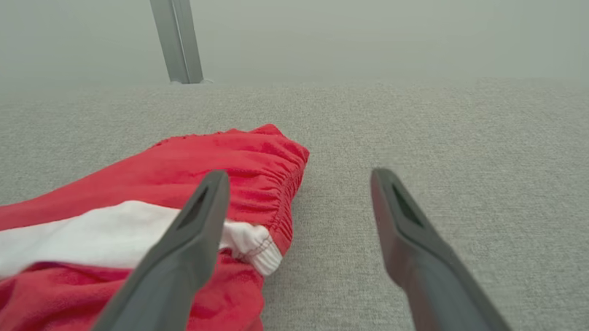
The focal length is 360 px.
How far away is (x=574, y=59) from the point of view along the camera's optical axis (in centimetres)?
71.0

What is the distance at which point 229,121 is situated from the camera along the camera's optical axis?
33.8 centimetres

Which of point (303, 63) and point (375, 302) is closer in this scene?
point (375, 302)

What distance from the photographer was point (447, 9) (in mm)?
657

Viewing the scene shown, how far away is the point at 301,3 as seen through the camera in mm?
653

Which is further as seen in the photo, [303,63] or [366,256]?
[303,63]

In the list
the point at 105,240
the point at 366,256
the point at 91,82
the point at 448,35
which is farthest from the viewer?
the point at 91,82

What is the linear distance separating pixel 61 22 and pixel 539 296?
0.838 metres

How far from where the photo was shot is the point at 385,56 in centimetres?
71.0

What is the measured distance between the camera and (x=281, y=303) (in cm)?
19.3

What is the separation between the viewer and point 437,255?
78mm

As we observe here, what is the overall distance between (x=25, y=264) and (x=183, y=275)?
4.80 inches

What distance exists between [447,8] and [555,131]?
1.383 feet

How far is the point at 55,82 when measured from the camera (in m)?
0.750

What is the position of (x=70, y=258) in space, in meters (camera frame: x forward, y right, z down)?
(0.146, -0.092, 0.038)

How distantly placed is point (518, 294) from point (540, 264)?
2.9 cm

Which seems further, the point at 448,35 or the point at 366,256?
the point at 448,35

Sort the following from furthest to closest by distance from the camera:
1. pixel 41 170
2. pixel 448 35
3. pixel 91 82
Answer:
1. pixel 91 82
2. pixel 448 35
3. pixel 41 170

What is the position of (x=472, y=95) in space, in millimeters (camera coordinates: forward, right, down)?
(392, 193, -77)

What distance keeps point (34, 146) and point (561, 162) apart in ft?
1.465

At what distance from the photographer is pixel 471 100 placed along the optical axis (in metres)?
0.378

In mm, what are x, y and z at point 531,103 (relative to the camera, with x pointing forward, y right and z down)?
(372, 245, -64)

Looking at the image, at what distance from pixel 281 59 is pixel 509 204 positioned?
55.2 centimetres
